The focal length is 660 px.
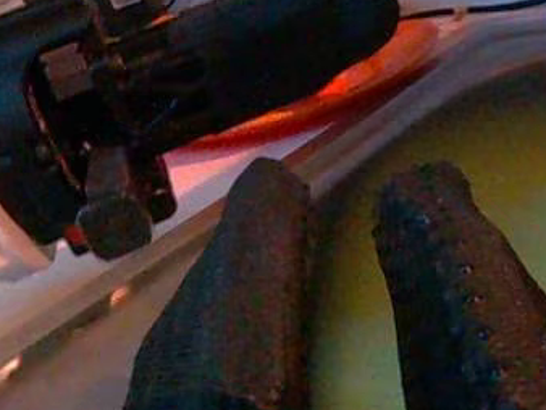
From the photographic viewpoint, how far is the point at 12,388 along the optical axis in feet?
0.676

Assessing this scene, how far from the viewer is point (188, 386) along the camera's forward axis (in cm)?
6.3

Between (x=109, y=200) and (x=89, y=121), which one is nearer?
(x=109, y=200)

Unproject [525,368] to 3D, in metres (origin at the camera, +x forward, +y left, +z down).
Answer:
(0.062, -0.024, 0.015)

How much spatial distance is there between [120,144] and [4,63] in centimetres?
3.3

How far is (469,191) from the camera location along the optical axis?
0.312 ft

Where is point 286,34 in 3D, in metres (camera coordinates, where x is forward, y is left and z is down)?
(0.168, -0.004, -0.045)

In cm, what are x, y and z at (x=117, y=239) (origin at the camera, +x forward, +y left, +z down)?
(13.5, 3.2, 0.7)

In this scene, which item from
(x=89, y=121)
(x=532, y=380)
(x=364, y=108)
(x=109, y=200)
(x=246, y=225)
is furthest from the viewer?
(x=364, y=108)

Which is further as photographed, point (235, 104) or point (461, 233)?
point (235, 104)

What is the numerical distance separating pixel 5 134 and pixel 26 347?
3.83 inches

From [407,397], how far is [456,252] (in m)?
0.019

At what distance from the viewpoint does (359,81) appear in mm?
391

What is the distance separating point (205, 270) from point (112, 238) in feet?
0.207

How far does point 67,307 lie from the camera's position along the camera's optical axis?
0.237 m

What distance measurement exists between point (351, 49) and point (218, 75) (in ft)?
0.126

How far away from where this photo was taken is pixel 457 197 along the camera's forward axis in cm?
9.0

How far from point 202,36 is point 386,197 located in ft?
0.285

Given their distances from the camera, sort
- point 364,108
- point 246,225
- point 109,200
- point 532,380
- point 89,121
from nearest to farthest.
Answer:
1. point 532,380
2. point 246,225
3. point 109,200
4. point 89,121
5. point 364,108

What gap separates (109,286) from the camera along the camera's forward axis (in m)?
0.247

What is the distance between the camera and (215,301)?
0.070 meters

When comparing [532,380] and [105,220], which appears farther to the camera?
[105,220]

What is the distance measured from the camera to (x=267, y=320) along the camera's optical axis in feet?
0.224
